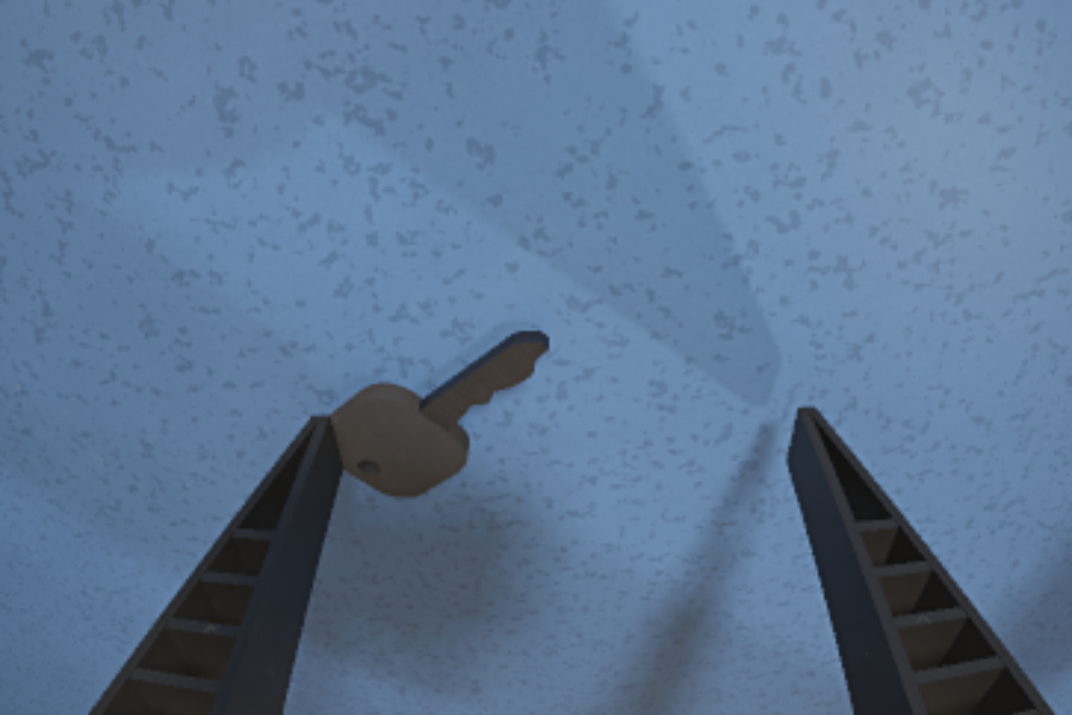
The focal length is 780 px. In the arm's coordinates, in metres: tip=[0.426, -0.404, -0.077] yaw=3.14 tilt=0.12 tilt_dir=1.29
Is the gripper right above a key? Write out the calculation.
Key: pixel (426, 429)
Spot straight below the gripper: (565, 399)
Error right in the image: about -0.022 m
Error up in the image: about -0.004 m
Image right, in the arm's axes = (cos(yaw), sin(yaw)) = (cos(3.14), sin(3.14)) = (-1.000, 0.002)
Image up, in the arm's axes = (-sin(yaw), cos(yaw)) = (-0.002, -1.000)
Move = error right * image right + error up * image up = -0.022 * (-1.000, 0.002) + (-0.004) * (-0.002, -1.000) = (0.022, 0.004) m
Target = tip + move = (0.426, -0.404) + (0.022, 0.004) = (0.448, -0.400) m
Distance to move = sqrt(0.022^2 + 0.004^2) = 0.022 m
Lined up (within 0.02 m)? 0.022 >= 0.02, so no
